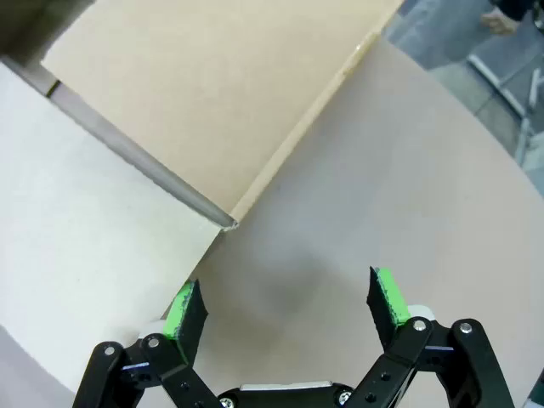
How far does the camera sit from pixel (x=65, y=293)?

12.8 cm

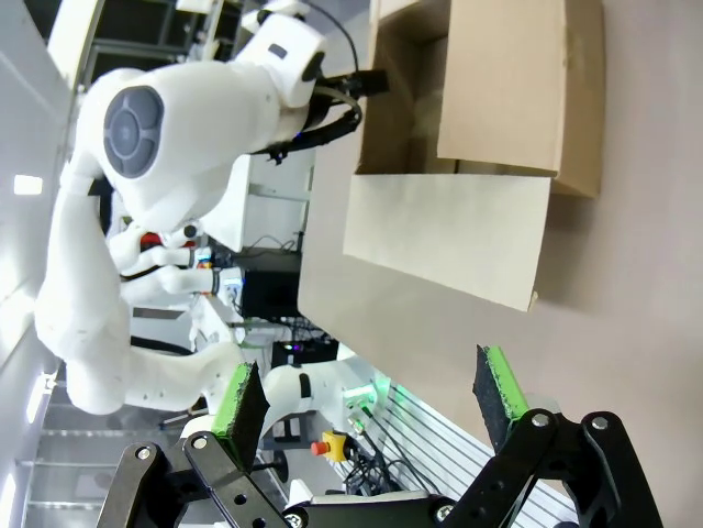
How far does the camera sit from pixel (x=231, y=299)?

180.9 cm

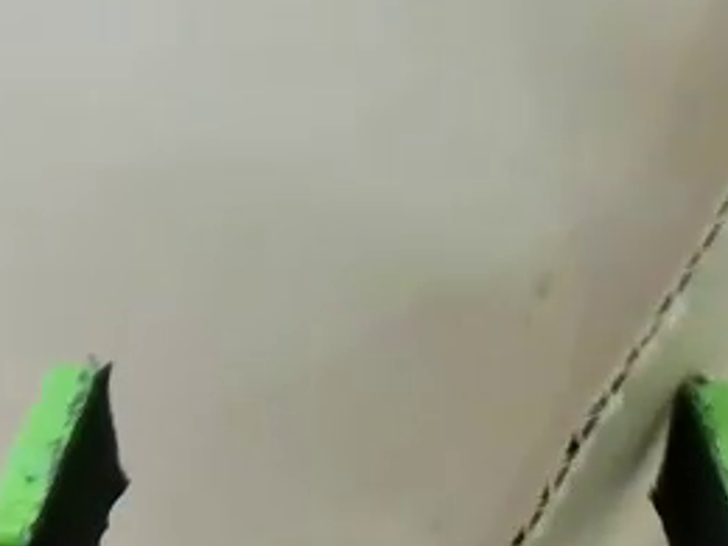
How far does the camera sit from pixel (x=421, y=331)?

34.6 cm

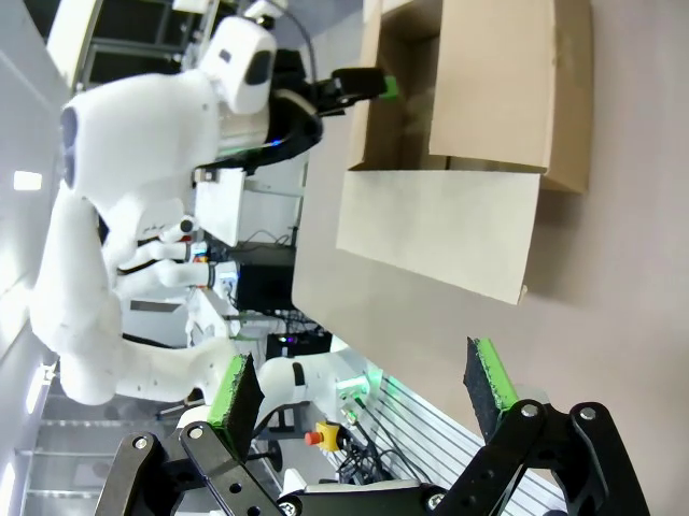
How far does the camera sit from pixel (x=453, y=264)?

40.6 cm

